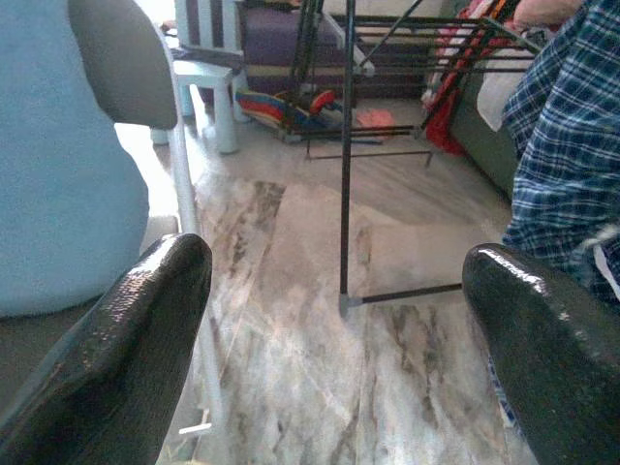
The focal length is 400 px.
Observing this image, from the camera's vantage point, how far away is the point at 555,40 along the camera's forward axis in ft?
1.36

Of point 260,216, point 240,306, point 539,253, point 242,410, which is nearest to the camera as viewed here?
point 539,253

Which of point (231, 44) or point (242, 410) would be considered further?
point (231, 44)

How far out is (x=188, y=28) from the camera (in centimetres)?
138.8

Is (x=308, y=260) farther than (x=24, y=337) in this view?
Yes

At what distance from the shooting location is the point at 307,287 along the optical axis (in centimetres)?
103.3

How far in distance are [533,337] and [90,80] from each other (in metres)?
0.51

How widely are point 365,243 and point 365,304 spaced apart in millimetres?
220

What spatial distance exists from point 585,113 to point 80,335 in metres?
0.44

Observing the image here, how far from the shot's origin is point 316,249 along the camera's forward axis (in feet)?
3.72

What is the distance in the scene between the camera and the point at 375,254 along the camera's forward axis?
1.14 meters

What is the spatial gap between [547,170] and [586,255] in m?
0.09

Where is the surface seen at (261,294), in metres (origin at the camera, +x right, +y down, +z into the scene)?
(-0.138, 0.161, 1.003)

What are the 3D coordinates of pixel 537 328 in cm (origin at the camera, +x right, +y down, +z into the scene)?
(4.0, 1.7, 7.0)

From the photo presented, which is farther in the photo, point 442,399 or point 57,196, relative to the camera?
point 442,399

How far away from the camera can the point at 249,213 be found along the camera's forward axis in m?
1.22

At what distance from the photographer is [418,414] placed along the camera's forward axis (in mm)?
823

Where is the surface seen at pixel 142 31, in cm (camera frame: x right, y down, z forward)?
(-19.7, -22.9, 44.6)

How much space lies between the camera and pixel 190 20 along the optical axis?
1.37 m

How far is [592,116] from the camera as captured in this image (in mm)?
360

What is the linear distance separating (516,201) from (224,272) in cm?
77.6

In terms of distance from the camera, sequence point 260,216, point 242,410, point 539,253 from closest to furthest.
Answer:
point 539,253
point 242,410
point 260,216

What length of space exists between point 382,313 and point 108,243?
27.65 inches
